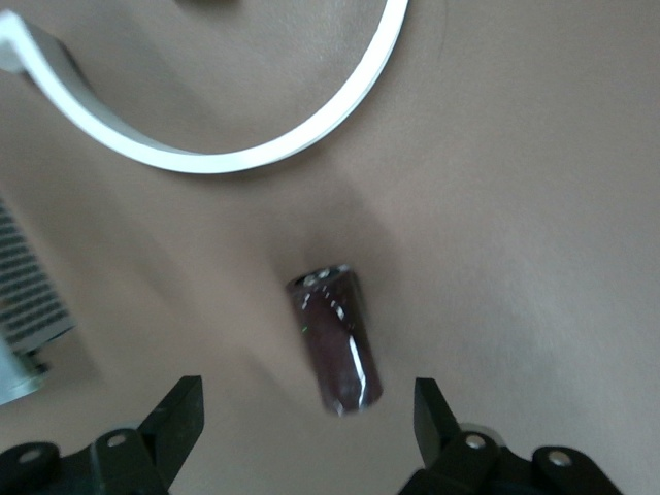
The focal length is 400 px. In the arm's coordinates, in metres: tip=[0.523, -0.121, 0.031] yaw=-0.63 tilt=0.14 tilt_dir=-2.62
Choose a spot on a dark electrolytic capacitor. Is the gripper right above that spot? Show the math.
Dark electrolytic capacitor: pixel (324, 294)
Spot straight below the gripper: (312, 380)
Error right in the image ≈ 0.007 m
Error up in the image ≈ 0.041 m
Image right, in the arm's axes = (cos(yaw), sin(yaw)) = (cos(-0.63), sin(-0.63)) = (0.808, -0.589)
Image up, in the arm's axes = (-sin(yaw), cos(yaw)) = (0.589, 0.808)
Move = error right · image right + error up · image up = 0.007 · (0.808, -0.589) + 0.041 · (0.589, 0.808) = (0.030, 0.029) m
New position = tip + move = (0.523, -0.121) + (0.030, 0.029) = (0.553, -0.092) m
Distance to move = √(0.030² + 0.029²) = 0.042 m
Lined up (within 0.02 m)? 0.042 ≥ 0.02, so no
